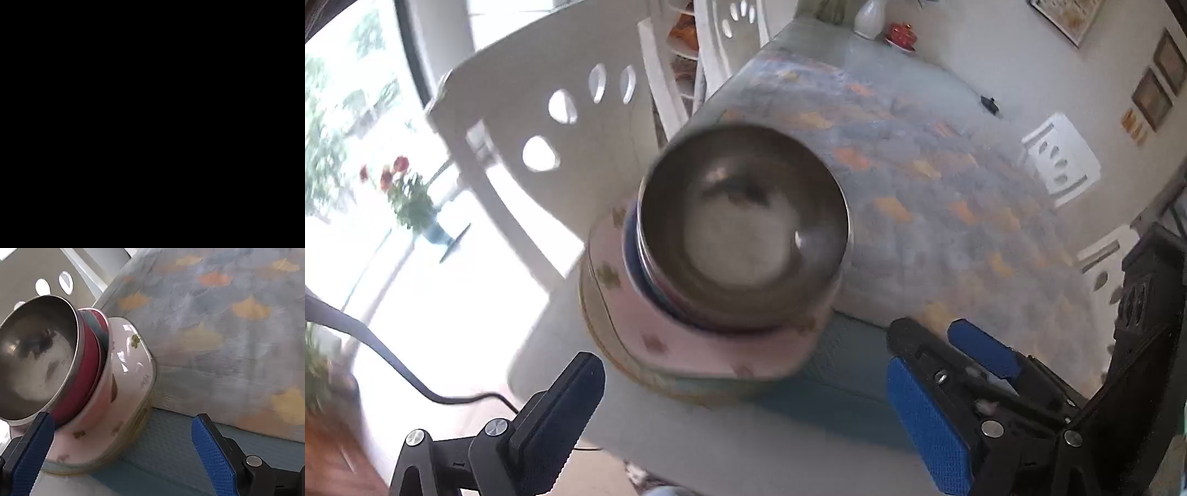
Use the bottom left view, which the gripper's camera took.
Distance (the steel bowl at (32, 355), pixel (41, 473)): 15.4 cm
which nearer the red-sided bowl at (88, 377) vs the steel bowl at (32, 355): the red-sided bowl
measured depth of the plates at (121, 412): 20.7 cm
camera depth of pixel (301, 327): 23.5 cm
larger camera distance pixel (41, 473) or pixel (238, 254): pixel (238, 254)
